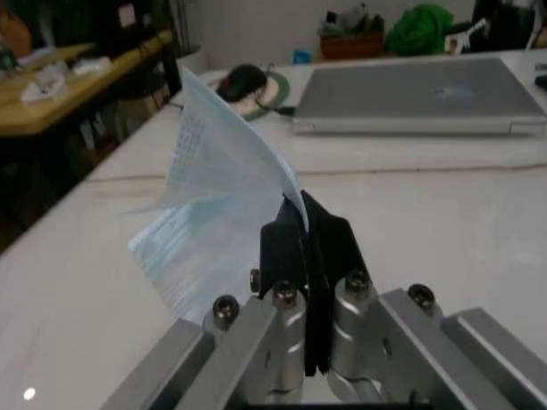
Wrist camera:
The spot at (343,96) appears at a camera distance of 453 millimetres.
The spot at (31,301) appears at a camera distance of 286 millimetres.
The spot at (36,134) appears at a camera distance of 784 millimetres.
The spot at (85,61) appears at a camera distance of 1064 millimetres.
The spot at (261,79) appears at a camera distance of 579 millimetres.
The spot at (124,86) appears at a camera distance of 1090 millimetres.
